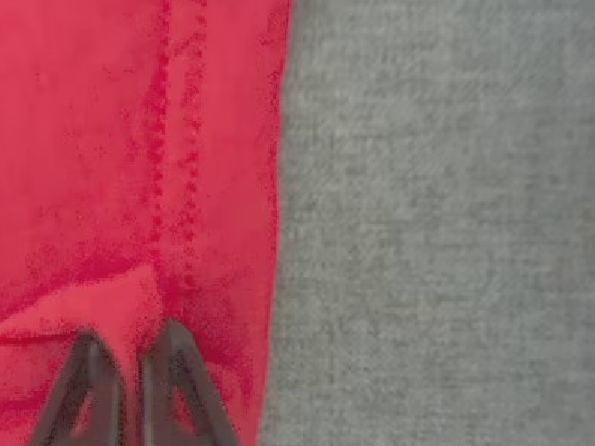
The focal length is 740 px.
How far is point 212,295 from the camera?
4.10 inches

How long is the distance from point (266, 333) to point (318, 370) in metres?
0.010

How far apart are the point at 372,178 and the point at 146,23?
3.8cm

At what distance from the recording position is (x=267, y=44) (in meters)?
0.101

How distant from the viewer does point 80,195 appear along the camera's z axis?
0.104 m

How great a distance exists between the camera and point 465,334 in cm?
11.0

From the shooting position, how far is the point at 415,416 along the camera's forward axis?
0.112 metres

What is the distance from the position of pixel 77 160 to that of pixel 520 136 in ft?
0.200

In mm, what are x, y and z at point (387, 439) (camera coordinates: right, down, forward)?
(13, 32, 112)

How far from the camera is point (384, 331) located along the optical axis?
110 millimetres

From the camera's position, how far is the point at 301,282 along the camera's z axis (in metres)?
0.108

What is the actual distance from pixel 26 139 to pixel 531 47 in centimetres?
7.0

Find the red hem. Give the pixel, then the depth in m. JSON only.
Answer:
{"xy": [191, 99], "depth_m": 0.102}

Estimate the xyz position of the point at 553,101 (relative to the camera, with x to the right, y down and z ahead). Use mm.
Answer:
(33, -16, 106)

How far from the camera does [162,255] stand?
4.06 inches
